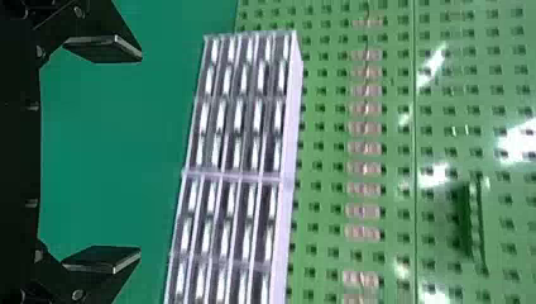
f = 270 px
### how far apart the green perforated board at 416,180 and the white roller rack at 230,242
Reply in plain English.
The white roller rack at 230,242 lies at a distance from the green perforated board at 416,180 of about 435 mm.

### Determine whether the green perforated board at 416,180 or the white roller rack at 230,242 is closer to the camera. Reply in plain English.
In the comparison between the green perforated board at 416,180 and the white roller rack at 230,242, the closer to the camera is the white roller rack.

